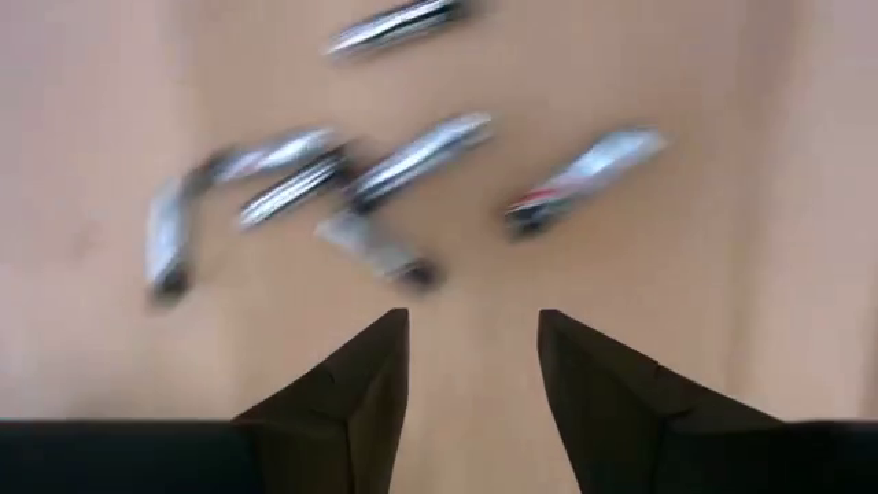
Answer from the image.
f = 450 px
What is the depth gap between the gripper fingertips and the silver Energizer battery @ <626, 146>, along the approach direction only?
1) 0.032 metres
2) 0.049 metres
2) 0.049 metres
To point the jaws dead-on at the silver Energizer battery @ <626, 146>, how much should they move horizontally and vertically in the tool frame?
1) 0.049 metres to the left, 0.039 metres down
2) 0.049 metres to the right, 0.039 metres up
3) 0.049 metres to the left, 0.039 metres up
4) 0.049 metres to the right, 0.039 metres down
2) 0.049 metres to the right, 0.039 metres up
